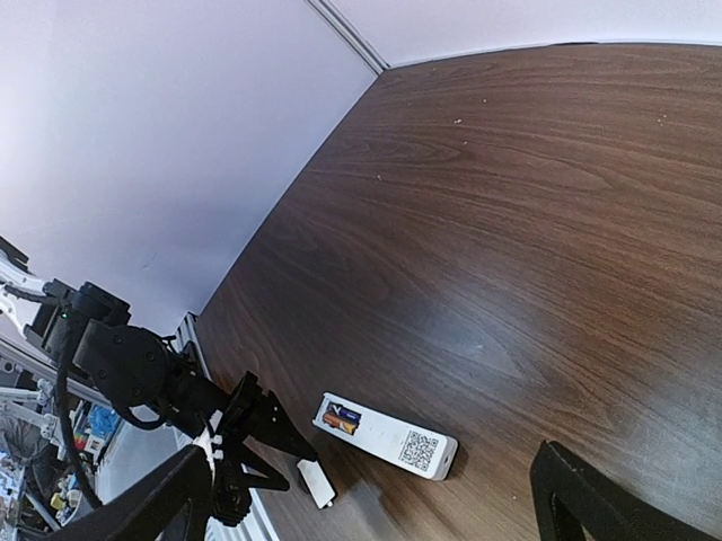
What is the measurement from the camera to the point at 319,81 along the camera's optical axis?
0.78m

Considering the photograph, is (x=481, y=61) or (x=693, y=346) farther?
(x=481, y=61)

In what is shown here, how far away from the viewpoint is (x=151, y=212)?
68.0cm

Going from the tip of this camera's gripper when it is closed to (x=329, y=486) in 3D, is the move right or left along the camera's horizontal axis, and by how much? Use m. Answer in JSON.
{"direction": "left", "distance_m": 0.036}

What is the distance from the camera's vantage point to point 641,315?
224 millimetres

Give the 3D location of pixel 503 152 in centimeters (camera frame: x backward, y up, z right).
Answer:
(-40.5, 13.2, 15.7)

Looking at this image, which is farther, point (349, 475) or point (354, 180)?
point (354, 180)

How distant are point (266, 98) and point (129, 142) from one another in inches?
11.75

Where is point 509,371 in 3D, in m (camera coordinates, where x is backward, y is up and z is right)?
(-0.275, -0.080, 0.110)

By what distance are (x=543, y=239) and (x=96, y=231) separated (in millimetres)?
762

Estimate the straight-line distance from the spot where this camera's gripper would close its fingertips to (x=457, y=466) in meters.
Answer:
0.20

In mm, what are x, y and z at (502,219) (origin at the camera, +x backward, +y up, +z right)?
(-358, 48, 134)

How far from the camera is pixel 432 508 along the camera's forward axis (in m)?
0.25

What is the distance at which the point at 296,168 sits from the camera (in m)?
0.82

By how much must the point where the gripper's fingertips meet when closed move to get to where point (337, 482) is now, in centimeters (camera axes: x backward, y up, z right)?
(-22.7, -14.6, -2.8)

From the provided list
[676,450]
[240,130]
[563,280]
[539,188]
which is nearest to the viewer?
[676,450]

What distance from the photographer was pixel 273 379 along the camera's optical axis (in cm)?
46.4

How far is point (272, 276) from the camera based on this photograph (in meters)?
0.61

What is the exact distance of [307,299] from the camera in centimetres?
50.6

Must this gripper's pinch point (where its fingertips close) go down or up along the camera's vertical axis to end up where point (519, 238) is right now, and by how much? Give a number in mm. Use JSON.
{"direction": "up", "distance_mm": 82}

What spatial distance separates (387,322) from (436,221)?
12.6 cm

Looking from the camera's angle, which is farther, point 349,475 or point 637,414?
point 349,475

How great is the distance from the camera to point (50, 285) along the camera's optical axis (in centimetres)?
26.4

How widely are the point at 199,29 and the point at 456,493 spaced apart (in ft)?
2.77

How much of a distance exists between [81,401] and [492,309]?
1.43m

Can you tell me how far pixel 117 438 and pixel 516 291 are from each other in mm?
959

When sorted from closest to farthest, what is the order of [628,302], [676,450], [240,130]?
[676,450]
[628,302]
[240,130]
